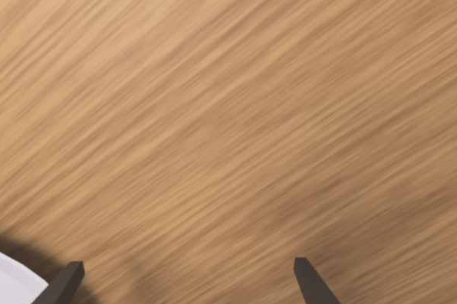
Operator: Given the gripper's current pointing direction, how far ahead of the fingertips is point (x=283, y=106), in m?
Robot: 0.043 metres
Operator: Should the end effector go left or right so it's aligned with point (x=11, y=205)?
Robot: Left
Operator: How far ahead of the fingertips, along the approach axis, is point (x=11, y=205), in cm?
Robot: 4.3 centimetres
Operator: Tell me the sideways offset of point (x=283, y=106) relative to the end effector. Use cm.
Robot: Right: 5.1 centimetres
